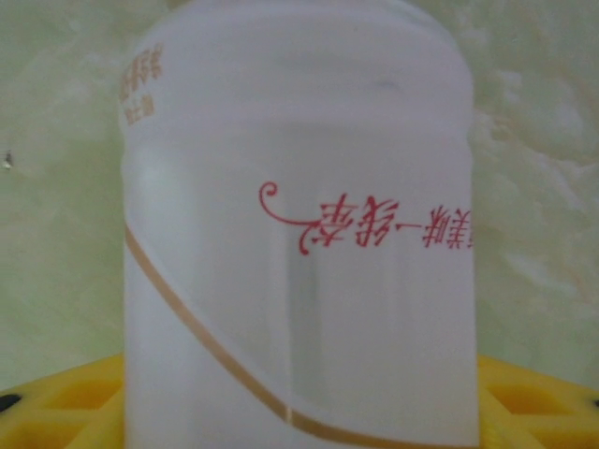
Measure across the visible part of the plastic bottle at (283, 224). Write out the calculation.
True span ≈ 6.1 cm
Endpoints: (126, 228), (470, 221)
Apparent span = sqrt((470 - 126)^2 + (228 - 221)^2) = 344 px
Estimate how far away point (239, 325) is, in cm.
5.6
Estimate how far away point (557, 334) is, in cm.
12.7
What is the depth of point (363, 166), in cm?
6.1
